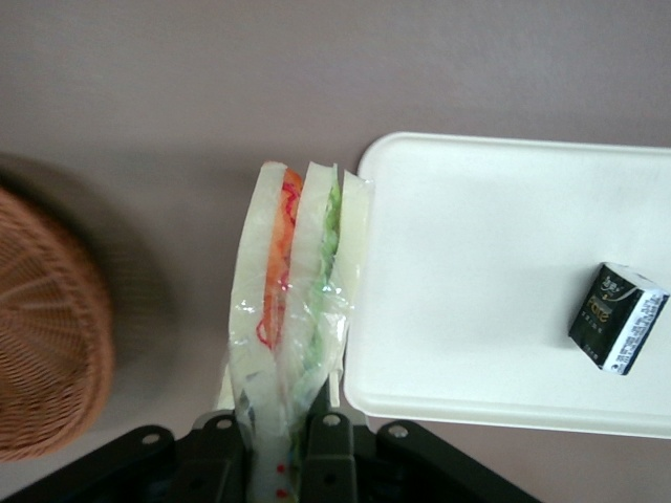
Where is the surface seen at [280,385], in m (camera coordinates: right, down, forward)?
(-0.019, 0.041, 0.130)

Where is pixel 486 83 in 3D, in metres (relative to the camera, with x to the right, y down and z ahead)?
(0.111, -0.130, 0.303)

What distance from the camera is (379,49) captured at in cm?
30.0

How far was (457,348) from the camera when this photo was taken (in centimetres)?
37.8

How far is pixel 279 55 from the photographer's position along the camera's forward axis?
305 millimetres

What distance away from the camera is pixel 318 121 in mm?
320

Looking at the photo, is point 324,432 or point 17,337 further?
point 17,337

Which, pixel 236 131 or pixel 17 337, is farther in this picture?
pixel 17 337

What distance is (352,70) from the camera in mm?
306

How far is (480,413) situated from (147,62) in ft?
1.41

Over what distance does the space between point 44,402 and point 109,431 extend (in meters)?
0.07

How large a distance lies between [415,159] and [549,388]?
0.26m

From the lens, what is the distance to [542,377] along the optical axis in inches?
15.11

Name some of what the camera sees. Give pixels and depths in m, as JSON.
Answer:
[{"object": "small packet", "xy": [620, 315], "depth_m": 0.304}, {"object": "wrapped sandwich", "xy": [298, 284], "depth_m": 0.145}]

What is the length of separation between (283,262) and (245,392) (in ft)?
0.15

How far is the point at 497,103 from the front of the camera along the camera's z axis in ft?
1.01

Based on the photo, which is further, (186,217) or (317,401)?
(186,217)

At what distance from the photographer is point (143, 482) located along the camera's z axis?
10.1 centimetres
